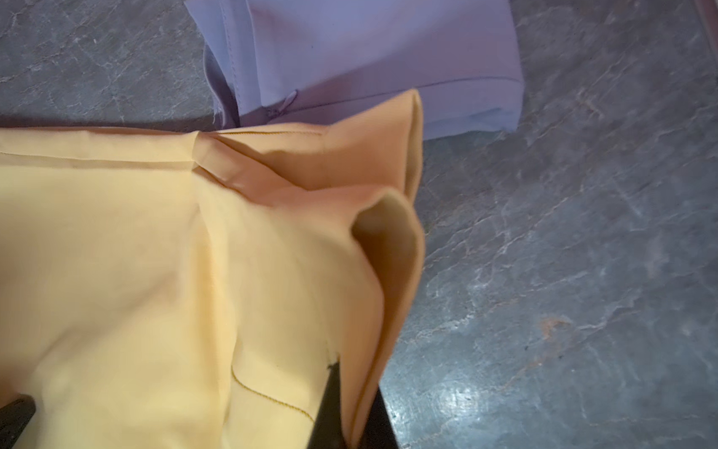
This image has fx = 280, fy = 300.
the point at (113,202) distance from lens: 21.0cm
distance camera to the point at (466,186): 20.4cm
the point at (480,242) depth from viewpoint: 20.2cm
